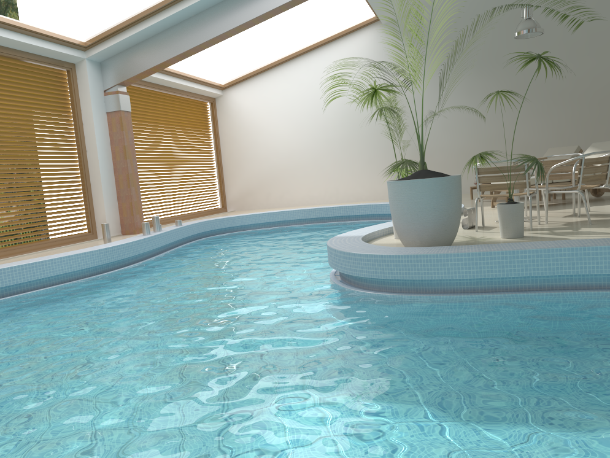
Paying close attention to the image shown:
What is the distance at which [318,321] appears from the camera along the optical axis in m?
3.81

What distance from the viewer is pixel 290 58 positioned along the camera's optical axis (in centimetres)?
1353

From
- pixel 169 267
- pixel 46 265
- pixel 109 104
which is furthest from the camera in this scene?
pixel 109 104

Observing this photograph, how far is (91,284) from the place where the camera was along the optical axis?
6293 millimetres

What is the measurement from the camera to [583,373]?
2.50 metres

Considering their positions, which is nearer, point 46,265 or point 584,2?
point 46,265

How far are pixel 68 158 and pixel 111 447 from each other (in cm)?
814

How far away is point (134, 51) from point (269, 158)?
5.32 metres

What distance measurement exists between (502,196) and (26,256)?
628cm

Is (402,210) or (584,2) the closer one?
(402,210)

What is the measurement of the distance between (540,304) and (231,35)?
7084mm

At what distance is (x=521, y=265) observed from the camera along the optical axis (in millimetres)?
4021

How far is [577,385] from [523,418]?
43cm

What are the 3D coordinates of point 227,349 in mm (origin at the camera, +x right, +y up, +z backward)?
(-479, -744, -3358)

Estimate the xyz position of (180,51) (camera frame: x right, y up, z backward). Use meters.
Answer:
(-2.07, 2.96, -9.07)

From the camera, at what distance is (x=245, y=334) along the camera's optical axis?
3.64 meters

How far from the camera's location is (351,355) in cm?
305

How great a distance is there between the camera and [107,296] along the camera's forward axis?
5484mm

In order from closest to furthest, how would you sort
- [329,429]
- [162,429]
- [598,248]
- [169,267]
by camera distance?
1. [329,429]
2. [162,429]
3. [598,248]
4. [169,267]

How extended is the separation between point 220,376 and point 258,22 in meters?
7.26

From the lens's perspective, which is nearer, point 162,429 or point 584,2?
point 162,429

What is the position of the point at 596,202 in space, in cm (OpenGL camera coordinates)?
(416, 37, -777)

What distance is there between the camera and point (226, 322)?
159 inches
